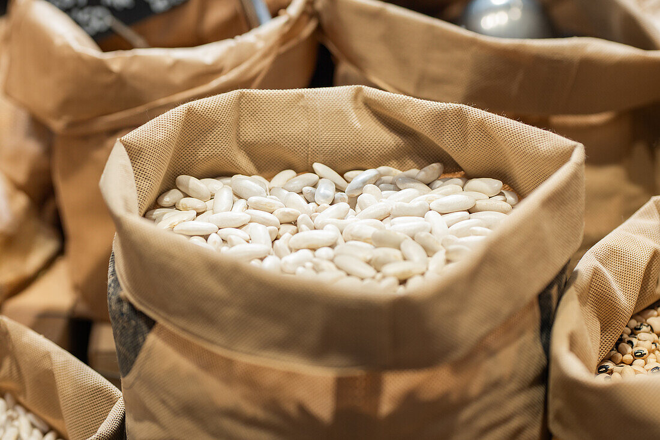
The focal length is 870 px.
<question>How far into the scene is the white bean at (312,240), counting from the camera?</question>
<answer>297mm from the camera.</answer>
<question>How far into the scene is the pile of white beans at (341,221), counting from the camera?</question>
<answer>310mm from the camera.</answer>
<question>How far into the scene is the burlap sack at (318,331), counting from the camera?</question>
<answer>250mm from the camera.</answer>
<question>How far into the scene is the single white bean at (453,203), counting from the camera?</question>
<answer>314mm from the camera.</answer>
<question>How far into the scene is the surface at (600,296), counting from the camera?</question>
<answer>313mm from the camera.</answer>
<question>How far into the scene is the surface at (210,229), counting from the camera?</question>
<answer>308mm from the camera.</answer>
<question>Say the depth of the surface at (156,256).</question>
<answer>Approximately 263mm.</answer>
